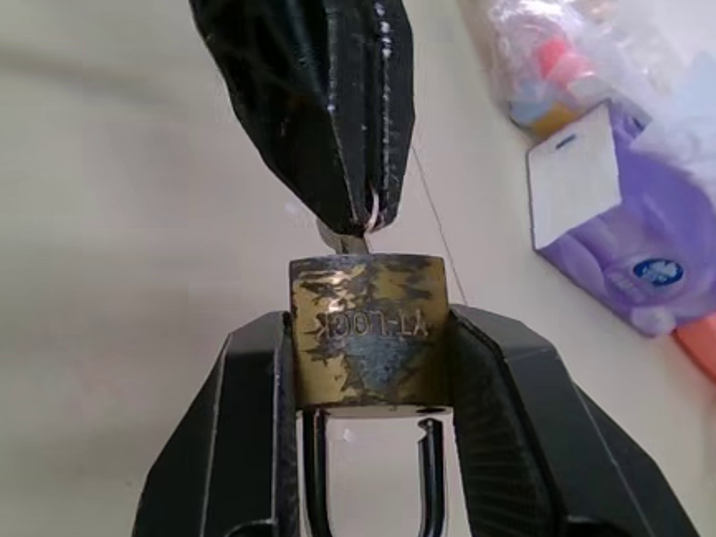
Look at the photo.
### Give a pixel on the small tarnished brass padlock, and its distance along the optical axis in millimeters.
<372, 332>, 94mm

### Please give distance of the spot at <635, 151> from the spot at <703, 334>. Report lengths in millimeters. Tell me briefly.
155mm or so.

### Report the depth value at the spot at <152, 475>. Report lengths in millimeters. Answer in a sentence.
Its depth is about 63mm.

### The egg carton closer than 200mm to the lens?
I can't spot any egg carton.

